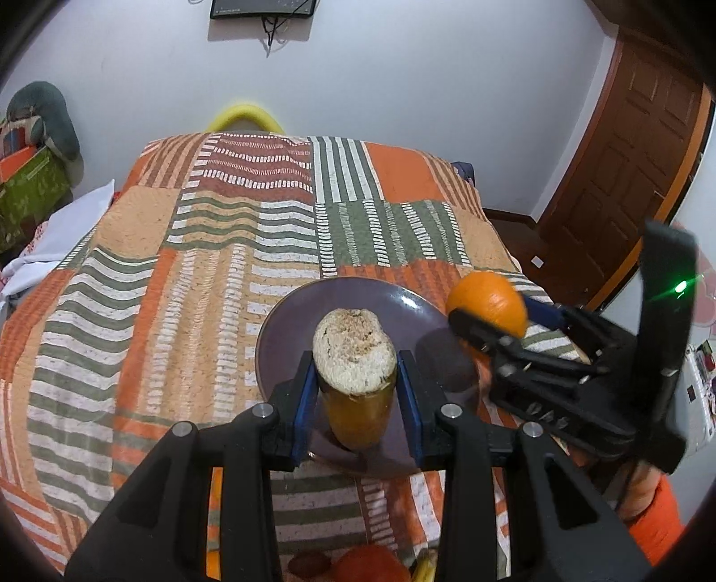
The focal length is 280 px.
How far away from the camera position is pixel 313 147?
46.4 centimetres

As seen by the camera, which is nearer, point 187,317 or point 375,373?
point 375,373

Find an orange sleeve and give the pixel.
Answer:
(658, 506)

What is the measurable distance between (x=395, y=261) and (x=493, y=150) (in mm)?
1518

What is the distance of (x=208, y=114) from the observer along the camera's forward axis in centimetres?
86.6

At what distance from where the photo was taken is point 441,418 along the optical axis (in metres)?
0.074

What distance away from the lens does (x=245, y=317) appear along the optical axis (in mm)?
232

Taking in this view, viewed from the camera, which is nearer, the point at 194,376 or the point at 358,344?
the point at 358,344

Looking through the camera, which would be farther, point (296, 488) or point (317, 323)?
point (317, 323)

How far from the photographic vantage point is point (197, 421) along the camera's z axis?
0.160m

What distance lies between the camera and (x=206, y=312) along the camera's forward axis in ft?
0.736

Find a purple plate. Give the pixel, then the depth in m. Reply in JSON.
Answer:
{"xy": [287, 331], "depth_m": 0.221}

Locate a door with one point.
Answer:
(627, 178)

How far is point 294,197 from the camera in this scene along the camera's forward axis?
0.366m

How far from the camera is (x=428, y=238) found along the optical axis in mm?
364

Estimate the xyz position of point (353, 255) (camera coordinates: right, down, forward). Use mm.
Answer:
(-7, -40, 334)

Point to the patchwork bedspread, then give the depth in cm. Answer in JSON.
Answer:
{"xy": [179, 268], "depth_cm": 24.9}

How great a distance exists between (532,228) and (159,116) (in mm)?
2569

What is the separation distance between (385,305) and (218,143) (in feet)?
1.286

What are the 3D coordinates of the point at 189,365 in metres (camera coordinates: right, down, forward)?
(-0.140, 0.064, 0.190)

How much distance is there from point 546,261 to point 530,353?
6.513 feet
